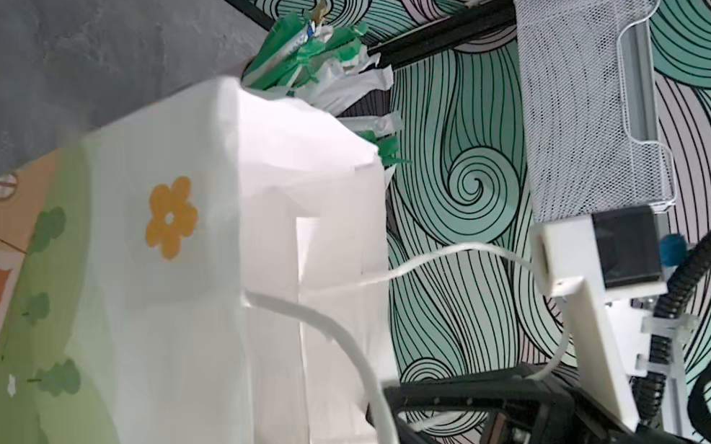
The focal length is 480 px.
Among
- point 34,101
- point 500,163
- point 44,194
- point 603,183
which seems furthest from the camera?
point 500,163

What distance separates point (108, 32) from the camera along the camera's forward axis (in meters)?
0.45

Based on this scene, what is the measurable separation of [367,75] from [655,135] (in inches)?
15.29

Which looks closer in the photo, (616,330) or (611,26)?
(616,330)

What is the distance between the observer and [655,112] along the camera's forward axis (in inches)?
22.96

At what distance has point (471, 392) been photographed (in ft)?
0.67

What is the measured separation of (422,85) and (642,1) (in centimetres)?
30.6

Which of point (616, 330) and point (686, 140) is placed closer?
point (616, 330)

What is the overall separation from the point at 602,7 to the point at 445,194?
0.957ft

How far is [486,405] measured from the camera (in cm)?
20.1

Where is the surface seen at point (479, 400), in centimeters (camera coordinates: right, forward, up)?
(5.4, 20.2, -7.3)

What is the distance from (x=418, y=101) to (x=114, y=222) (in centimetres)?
68.3

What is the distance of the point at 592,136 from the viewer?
0.60 meters

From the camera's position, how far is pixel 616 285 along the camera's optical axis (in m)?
0.19

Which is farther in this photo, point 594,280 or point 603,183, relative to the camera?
point 603,183

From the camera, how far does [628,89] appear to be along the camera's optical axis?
59.2 centimetres

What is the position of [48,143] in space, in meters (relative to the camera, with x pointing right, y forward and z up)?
(-0.230, 0.382, 0.053)

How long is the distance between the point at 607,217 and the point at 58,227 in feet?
0.69

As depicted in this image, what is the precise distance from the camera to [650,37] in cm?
63.9

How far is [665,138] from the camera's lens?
611mm

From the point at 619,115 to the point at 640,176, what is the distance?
73 mm

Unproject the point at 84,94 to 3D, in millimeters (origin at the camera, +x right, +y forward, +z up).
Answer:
(-220, 418, 93)

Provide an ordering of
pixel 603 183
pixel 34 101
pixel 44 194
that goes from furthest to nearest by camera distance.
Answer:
pixel 603 183 > pixel 34 101 > pixel 44 194
